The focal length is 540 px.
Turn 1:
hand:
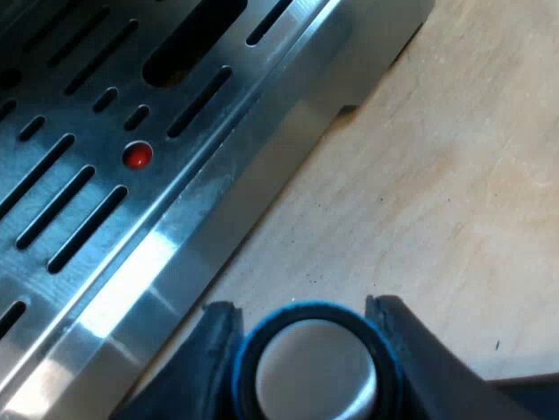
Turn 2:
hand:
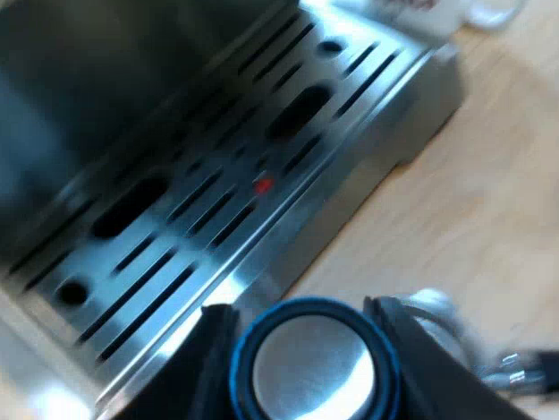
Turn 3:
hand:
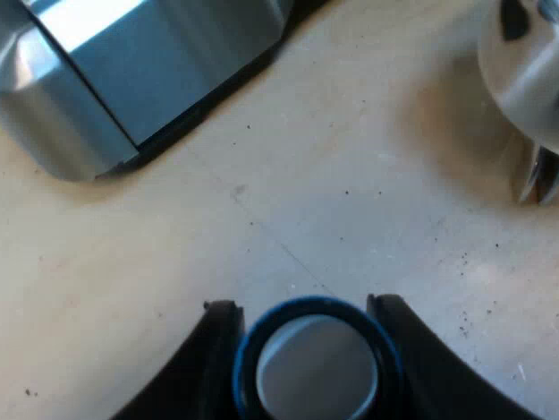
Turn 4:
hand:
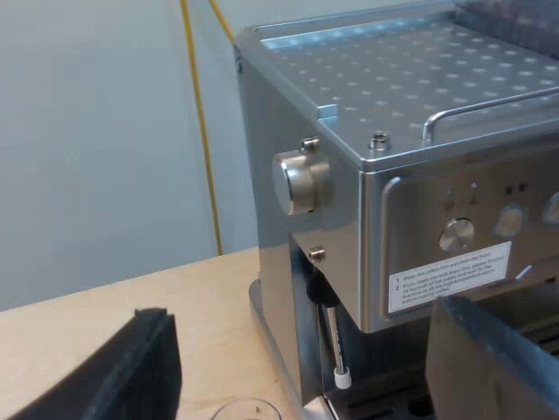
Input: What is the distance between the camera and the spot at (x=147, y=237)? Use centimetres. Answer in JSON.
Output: {"value_cm": 132.9}
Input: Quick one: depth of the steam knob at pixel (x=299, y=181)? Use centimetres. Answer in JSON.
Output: {"value_cm": 30.4}
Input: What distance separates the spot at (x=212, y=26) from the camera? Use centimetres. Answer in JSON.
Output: {"value_cm": 118.4}
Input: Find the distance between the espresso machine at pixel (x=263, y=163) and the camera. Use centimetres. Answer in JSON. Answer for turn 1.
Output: {"value_cm": 20.6}
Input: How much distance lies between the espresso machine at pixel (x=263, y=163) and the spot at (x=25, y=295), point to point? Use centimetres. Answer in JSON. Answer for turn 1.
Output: {"value_cm": 9.3}
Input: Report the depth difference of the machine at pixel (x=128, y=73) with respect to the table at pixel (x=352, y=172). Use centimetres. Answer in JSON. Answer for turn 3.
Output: {"value_cm": -2.9}
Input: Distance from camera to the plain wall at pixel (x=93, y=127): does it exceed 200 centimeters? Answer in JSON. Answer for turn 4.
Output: {"value": false}
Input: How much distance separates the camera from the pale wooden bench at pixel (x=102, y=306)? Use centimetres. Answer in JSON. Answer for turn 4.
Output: {"value_cm": 66.5}
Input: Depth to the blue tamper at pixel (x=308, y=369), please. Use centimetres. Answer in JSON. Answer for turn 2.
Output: {"value_cm": 8.1}
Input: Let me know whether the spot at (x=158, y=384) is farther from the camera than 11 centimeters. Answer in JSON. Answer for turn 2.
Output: {"value": false}
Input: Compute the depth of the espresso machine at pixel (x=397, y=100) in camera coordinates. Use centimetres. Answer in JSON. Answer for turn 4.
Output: {"value_cm": 28.6}
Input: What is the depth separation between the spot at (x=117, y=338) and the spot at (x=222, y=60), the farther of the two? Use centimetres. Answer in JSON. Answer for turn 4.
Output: {"value_cm": 112.2}
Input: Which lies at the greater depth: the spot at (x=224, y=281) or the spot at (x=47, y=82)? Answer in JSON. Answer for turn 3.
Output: {"value": "spot at (x=224, y=281)"}
